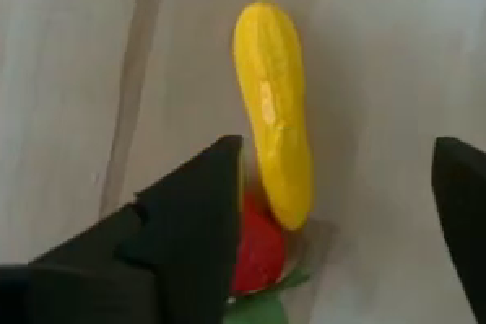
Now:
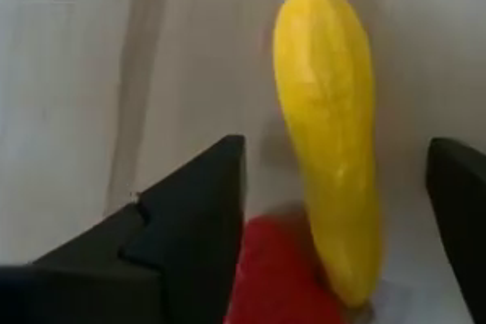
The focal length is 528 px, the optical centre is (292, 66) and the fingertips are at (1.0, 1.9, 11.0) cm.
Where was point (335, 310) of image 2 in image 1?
[279, 234]
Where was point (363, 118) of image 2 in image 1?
[297, 92]
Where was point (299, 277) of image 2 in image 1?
[253, 212]
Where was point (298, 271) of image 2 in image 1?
[252, 207]
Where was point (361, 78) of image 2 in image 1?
[294, 64]
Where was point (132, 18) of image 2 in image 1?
[133, 24]
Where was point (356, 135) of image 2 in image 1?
[292, 104]
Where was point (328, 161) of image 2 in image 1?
[271, 119]
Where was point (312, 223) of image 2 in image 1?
[262, 168]
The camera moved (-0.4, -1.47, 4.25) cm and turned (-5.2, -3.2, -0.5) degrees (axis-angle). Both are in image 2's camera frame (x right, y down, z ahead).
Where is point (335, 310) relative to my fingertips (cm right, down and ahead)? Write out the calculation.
Same point in image 1: (279, 234)
Lens distortion: small
Without the rotation = (279, 234) rotated by (5.2, 3.2, 0.5) degrees = (307, 183)
Disparity in y = 183 - 310 = -127 px
Pixels from centre = 183 - 66 = 117 px
Depth = (focal length · move down - pixels from centre · move ahead) / disparity = (528 · (-1.47) - 117 · 4.25) / (-127) = (-776.16 - 497.25) / (-127) = -1273.41 / (-127) = 10.0 cm
Right of the camera = (x - centre x) · depth / focal length = (335 - 292) · 10.0 / 528 = 0.8 cm
Down from the camera = (y - centre y) · depth / focal length = (310 - 66) · 10.0 / 528 = 4.6 cm
Offset = (right, down, depth) - fingertips = (0.8, 4.6, 10.0) - (1.0, 1.9, 11.0) = (-0.2, 2.7, -1.0) cm
Between the fingers? no
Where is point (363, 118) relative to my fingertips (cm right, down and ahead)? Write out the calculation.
Same point in image 1: (297, 92)
Lens distortion: small
Without the rotation = (297, 92) rotated by (5.2, 3.2, 0.5) degrees = (327, 44)
Disparity in y = 44 - 118 = -74 px
Pixels from centre = 44 - 66 = -22 px
Depth = (focal length · move down - pixels from centre · move ahead) / disparity = (528 · (-1.47) - (-22) · 4.25) / (-74) = (-776.16 - (-93.5)) / (-74) = -682.66 / (-74) = 9.2 cm
Right of the camera = (x - centre x) · depth / focal length = (363 - 292) · 9.2 / 528 = 1.2 cm
Down from the camera = (y - centre y) · depth / focal length = (118 - 66) · 9.2 / 528 = 0.9 cm
Offset = (right, down, depth) - fingertips = (1.2, 0.9, 9.2) - (1.0, 1.9, 11.0) = (0.2, -1.0, -1.8) cm
Between the fingers? maybe
